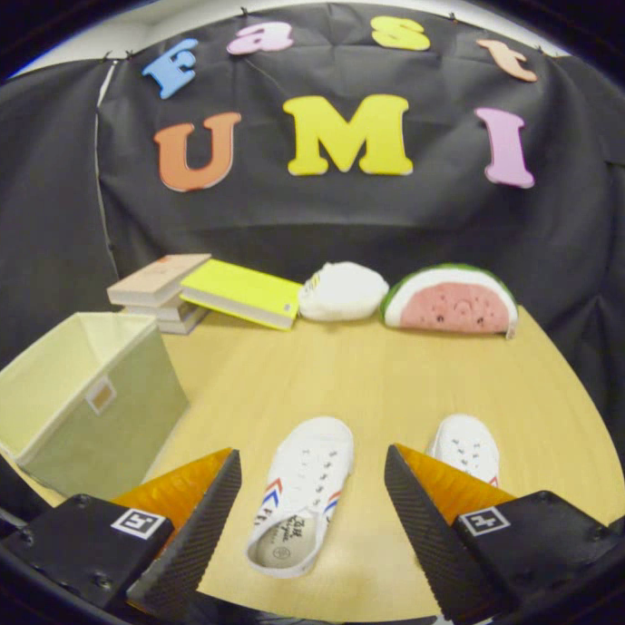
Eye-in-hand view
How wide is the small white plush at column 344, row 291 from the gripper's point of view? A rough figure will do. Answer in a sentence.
The small white plush at column 344, row 291 measures 189 mm across.
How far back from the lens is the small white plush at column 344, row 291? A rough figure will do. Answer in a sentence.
In camera coordinates, the small white plush at column 344, row 291 has a depth of 589 mm.
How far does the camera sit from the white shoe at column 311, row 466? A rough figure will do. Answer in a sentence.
The depth of the white shoe at column 311, row 466 is 255 mm.
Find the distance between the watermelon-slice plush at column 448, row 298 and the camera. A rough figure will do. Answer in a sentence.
The estimated depth of the watermelon-slice plush at column 448, row 298 from the camera is 525 mm.
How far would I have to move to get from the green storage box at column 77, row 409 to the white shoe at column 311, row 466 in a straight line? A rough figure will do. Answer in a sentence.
The actual distance between the green storage box at column 77, row 409 and the white shoe at column 311, row 466 is close to 238 mm.
